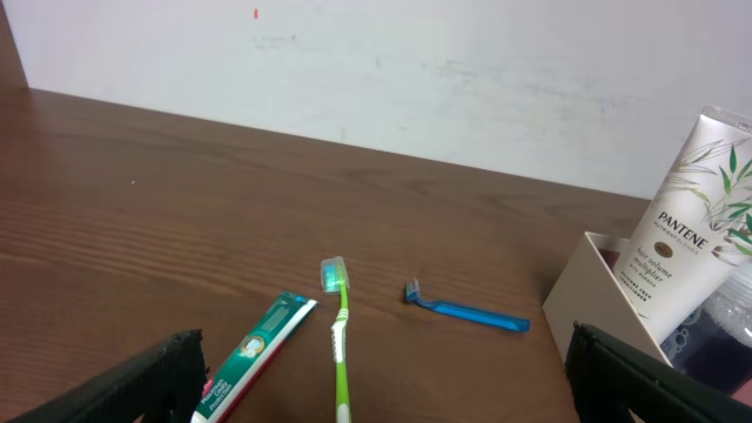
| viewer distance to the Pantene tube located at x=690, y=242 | 227 millimetres |
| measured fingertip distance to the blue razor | 262 millimetres |
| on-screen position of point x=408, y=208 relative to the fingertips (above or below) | above |
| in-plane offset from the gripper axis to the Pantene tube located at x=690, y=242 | 188 millimetres right and 44 millimetres down |
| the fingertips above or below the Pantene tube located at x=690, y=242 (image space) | below |
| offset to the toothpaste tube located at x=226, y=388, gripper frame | 91 millimetres left, 123 millimetres down and 87 millimetres forward |
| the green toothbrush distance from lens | 334 millimetres |
